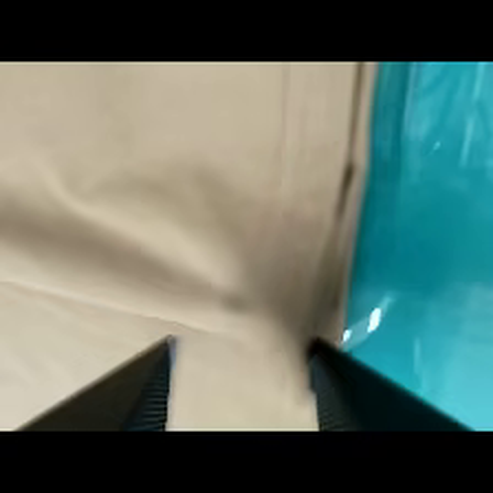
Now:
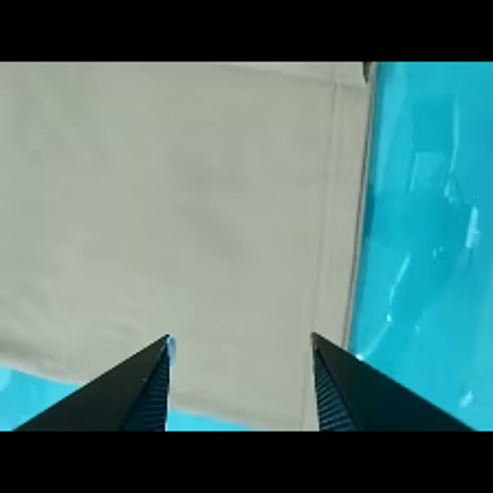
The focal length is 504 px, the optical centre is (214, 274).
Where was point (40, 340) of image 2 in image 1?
out of view
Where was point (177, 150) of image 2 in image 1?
hidden
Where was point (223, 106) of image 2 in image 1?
hidden
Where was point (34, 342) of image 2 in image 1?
out of view
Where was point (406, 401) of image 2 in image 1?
on the gripper
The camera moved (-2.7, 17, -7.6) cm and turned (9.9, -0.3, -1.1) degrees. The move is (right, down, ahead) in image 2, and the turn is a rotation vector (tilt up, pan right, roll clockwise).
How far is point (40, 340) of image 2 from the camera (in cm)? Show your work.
Match in image 1: out of view, so can't triangulate
Depth ≈ 39.3 cm
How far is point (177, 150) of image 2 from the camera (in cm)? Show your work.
Match in image 1: hidden, so can't triangulate
Depth ≈ 31.3 cm
